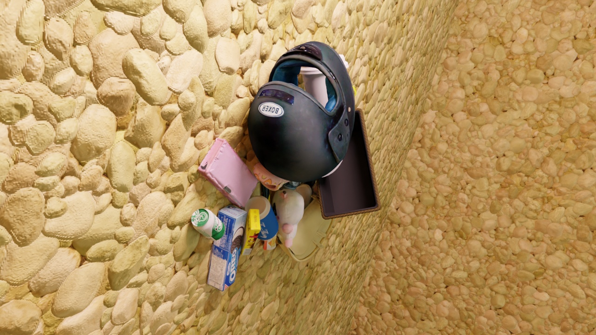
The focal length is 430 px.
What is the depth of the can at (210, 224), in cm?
100.4
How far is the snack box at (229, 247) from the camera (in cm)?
111.7
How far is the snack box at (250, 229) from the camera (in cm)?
112.1
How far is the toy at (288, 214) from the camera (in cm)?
130.4
